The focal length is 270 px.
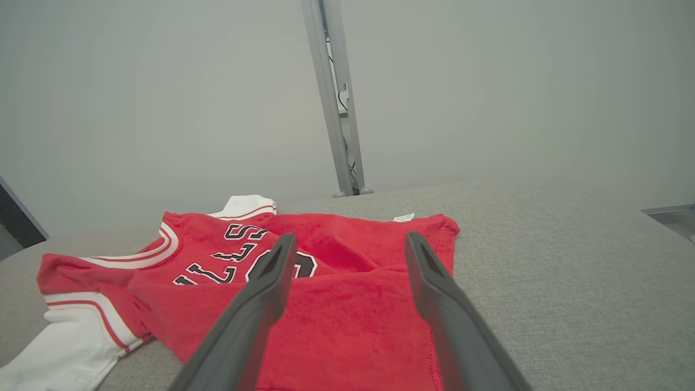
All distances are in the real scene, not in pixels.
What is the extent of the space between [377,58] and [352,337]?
1.820 feet

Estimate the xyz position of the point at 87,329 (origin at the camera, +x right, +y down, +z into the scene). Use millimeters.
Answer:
(-234, 121, 230)

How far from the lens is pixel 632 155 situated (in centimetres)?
59.7

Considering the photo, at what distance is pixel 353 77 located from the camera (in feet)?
1.93

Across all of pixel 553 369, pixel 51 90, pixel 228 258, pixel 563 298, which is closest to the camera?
pixel 553 369

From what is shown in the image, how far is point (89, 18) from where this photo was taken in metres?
0.52

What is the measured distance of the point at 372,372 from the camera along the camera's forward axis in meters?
0.15

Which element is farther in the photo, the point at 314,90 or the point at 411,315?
the point at 314,90

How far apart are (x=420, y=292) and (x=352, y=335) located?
0.11 m

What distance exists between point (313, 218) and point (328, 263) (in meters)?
0.07

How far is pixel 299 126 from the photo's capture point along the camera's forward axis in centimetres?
63.8

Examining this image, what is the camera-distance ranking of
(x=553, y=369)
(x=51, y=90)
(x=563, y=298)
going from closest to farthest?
(x=553, y=369) → (x=563, y=298) → (x=51, y=90)

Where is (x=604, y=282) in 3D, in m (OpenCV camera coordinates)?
(0.204, 0.068, 0.202)

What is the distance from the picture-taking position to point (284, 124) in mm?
637

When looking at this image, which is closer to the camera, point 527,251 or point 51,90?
point 527,251

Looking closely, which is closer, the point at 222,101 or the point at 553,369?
the point at 553,369

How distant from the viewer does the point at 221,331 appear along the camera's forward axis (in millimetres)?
61

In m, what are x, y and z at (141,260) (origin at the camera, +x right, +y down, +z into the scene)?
(-0.227, 0.072, 0.291)

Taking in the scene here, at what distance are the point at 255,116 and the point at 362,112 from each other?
0.832 ft

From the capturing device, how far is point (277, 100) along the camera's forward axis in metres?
0.61

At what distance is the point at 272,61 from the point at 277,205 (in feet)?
1.11

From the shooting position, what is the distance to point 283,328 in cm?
18.3

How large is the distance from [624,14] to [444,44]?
344 millimetres
